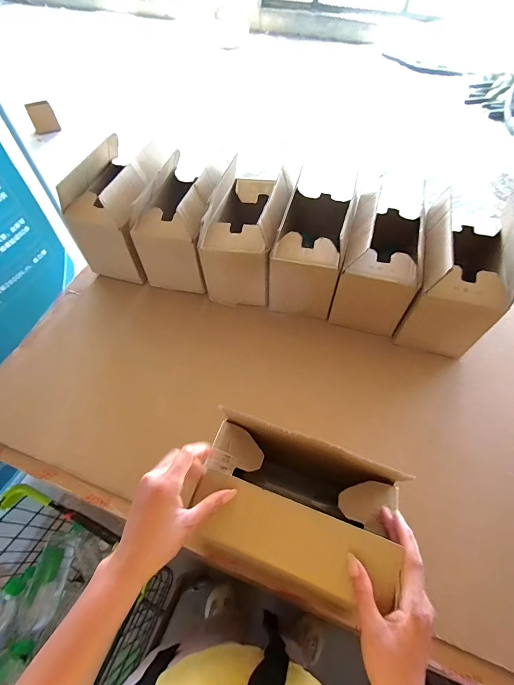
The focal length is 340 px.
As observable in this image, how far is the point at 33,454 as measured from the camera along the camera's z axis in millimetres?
574

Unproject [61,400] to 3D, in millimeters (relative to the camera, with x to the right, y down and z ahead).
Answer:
(-376, 112, 645)

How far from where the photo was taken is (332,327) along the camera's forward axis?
72.8 cm

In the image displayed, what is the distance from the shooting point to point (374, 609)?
313mm

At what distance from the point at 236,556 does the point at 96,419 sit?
1.151ft

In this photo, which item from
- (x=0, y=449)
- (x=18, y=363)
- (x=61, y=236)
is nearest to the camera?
(x=0, y=449)

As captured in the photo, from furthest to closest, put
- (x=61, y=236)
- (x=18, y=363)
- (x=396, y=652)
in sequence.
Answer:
(x=61, y=236) → (x=18, y=363) → (x=396, y=652)

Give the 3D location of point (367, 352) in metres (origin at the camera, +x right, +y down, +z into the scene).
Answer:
(0.236, 0.022, 0.716)

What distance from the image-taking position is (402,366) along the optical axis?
27.03 inches

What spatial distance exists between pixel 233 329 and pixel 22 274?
2.144ft

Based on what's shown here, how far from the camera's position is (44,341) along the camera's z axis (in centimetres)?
69.8

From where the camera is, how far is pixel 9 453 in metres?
0.576

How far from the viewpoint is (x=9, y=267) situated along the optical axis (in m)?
0.896

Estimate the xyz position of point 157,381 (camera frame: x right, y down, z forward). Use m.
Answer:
(-0.203, 0.080, 0.680)

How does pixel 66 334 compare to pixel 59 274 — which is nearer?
pixel 66 334

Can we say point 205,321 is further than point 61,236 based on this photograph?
No

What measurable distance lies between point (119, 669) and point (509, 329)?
3.301 ft

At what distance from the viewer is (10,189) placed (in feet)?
2.713

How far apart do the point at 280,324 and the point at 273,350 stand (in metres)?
0.062

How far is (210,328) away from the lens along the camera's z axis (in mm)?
735

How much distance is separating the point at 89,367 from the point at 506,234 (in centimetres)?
82.6

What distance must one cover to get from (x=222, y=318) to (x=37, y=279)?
634 mm

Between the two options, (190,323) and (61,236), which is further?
(61,236)
